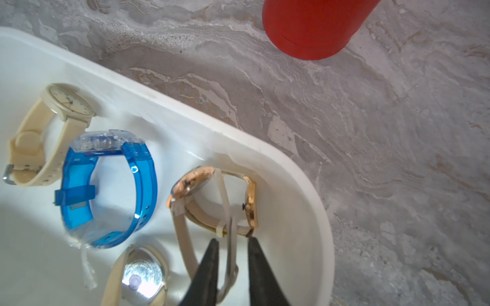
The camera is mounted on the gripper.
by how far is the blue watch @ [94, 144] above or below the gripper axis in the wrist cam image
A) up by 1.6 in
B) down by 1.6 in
A)
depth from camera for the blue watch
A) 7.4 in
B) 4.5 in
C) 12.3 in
B)
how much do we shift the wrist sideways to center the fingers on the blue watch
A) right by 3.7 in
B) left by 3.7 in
B)
